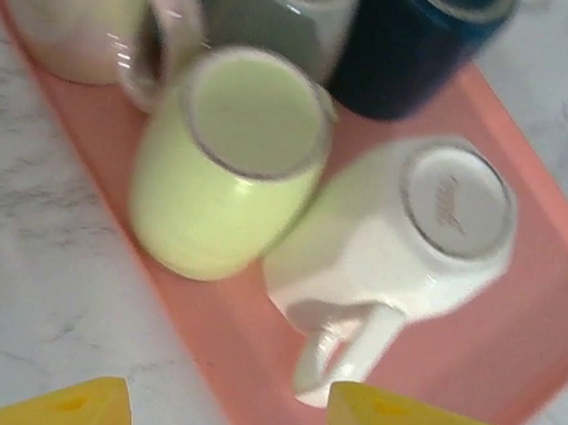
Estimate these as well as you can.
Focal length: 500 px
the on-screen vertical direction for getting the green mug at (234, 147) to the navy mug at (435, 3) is up
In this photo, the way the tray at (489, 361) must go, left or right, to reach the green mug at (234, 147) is left.
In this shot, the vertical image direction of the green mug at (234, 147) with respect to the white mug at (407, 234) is up.
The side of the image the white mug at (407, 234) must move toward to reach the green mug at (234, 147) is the left.
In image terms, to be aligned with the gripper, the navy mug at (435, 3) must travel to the left.
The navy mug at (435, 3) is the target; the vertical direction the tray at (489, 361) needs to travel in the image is up.
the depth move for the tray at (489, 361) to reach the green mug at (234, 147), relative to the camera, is closer
